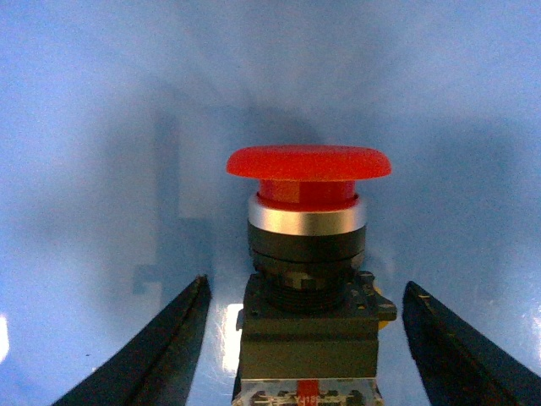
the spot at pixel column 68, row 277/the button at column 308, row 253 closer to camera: The button at column 308, row 253.
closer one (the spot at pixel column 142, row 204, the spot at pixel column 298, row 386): The spot at pixel column 298, row 386.
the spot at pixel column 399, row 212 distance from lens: 117 millimeters.
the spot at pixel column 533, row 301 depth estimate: 121 millimeters.
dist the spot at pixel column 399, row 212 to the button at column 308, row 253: 51 millimeters.
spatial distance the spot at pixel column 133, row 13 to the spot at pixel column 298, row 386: 123 millimeters.
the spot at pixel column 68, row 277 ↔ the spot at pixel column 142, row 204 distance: 39 millimeters.
